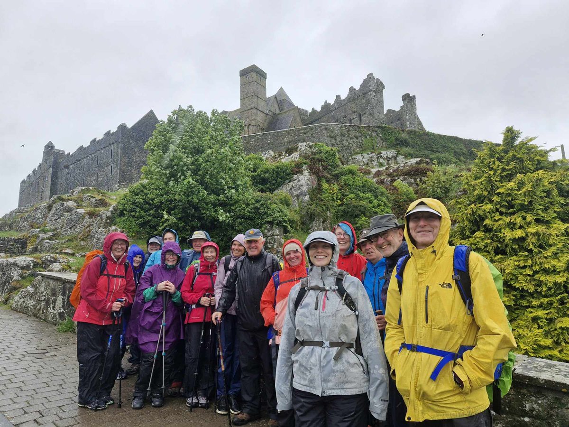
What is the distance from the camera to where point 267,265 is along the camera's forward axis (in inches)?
177

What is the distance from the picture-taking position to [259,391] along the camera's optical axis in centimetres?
425

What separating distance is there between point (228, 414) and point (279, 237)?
11250mm

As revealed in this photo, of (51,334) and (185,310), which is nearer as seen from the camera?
(185,310)

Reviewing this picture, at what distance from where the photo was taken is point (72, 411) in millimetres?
4180

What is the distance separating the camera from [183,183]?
13.5 metres

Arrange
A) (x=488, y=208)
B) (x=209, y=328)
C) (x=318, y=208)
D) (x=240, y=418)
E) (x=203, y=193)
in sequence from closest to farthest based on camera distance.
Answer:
(x=240, y=418), (x=209, y=328), (x=488, y=208), (x=203, y=193), (x=318, y=208)

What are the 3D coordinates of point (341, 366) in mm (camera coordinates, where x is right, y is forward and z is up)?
(437, 2525, -1170)

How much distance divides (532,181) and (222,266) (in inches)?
241

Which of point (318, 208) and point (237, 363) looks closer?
point (237, 363)

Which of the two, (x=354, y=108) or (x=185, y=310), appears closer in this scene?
(x=185, y=310)

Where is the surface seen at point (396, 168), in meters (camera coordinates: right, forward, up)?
(7.97, 23.45, 3.22)

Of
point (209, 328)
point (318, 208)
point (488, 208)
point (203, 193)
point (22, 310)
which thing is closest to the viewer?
point (209, 328)

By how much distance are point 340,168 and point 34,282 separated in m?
16.2

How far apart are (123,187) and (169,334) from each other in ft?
105

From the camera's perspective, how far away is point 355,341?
2.61 meters

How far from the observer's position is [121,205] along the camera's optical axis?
14.8 m

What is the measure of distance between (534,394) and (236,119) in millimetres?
16820

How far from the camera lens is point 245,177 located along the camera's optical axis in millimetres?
15906

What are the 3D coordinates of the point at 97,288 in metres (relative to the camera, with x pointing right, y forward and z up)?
(-2.60, 4.60, -1.04)

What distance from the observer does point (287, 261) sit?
3.91m

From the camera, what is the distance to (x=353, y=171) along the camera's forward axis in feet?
67.9

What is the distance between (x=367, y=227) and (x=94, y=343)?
50.4 feet
